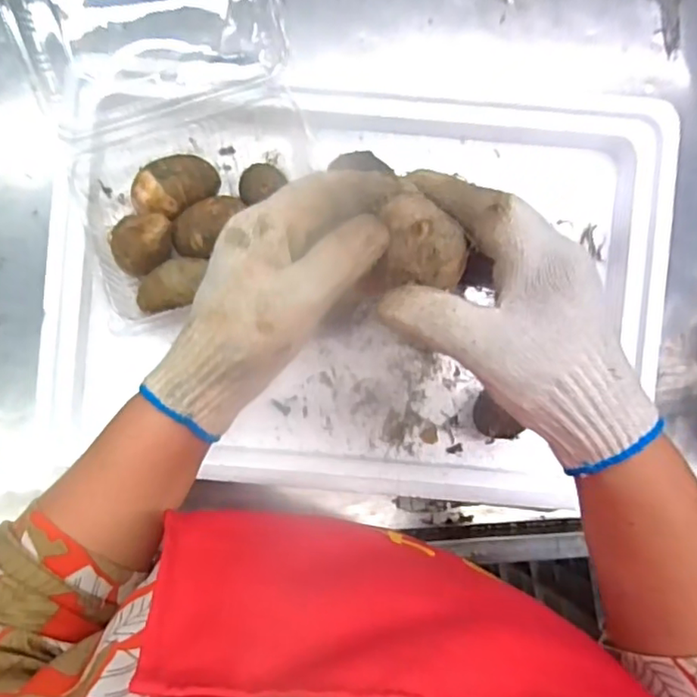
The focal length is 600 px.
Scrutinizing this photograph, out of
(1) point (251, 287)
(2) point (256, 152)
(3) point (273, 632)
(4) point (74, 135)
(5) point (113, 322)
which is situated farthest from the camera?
(2) point (256, 152)

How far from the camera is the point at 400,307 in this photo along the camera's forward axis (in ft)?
0.984

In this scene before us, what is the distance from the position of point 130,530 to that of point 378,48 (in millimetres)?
418

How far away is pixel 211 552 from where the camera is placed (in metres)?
0.252

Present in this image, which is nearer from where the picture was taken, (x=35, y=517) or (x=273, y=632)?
(x=273, y=632)

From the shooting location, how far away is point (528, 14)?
1.746ft

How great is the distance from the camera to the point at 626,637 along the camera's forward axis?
0.322 meters

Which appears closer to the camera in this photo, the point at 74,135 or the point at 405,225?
the point at 405,225

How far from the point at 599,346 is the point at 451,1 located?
354 mm

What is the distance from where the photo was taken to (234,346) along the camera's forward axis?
0.938 ft

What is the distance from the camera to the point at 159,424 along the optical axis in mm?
288

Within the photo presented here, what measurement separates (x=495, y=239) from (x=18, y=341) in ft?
1.203

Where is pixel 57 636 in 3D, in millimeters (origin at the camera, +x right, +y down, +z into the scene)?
(-146, 145, 270)

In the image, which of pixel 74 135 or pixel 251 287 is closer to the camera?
pixel 251 287

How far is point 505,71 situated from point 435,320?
307 millimetres

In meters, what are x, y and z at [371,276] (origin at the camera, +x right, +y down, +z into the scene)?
(0.008, -0.034, 0.313)

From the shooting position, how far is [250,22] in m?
0.436

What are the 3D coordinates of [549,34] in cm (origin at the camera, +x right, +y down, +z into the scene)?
(14.8, -23.8, 53.4)

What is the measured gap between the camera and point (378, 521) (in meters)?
0.480

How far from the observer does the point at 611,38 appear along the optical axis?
0.548 metres

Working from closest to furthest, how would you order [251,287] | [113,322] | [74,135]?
[251,287] → [113,322] → [74,135]

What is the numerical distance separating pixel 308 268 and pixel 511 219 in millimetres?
96

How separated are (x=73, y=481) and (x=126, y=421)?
0.044 metres
